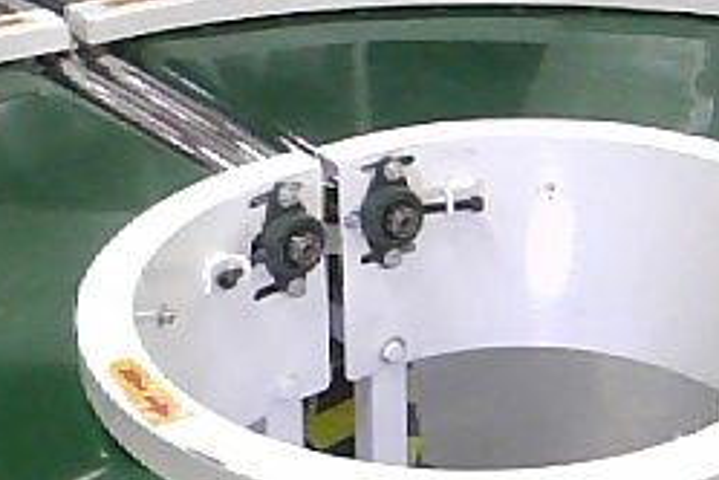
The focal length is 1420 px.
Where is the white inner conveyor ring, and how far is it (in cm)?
(460, 336), 140.2 cm
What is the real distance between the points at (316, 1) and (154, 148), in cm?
44.1
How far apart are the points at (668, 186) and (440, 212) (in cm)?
21.3
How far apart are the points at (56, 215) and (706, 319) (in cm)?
59.7
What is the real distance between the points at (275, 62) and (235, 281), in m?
0.57
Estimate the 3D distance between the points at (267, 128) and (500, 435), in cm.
100.2
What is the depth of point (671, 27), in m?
1.75
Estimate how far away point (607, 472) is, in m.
0.83
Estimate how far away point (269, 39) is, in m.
1.77
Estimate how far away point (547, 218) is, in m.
1.36
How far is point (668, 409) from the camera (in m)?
2.43
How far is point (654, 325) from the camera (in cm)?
136.6
